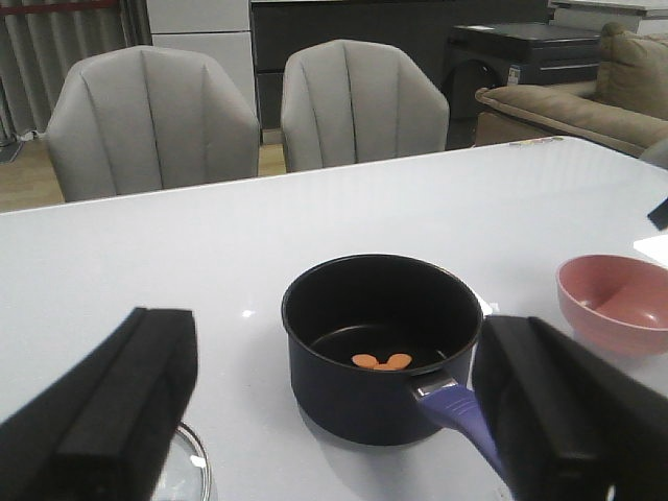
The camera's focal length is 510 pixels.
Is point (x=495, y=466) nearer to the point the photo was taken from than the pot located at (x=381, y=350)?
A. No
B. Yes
B
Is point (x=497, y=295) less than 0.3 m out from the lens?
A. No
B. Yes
A
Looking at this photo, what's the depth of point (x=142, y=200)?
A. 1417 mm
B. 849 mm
B
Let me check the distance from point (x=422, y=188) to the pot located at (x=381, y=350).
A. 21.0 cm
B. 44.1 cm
B
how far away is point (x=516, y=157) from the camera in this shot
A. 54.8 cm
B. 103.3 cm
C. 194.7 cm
B
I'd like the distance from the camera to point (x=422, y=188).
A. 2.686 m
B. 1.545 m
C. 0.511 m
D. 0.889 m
D
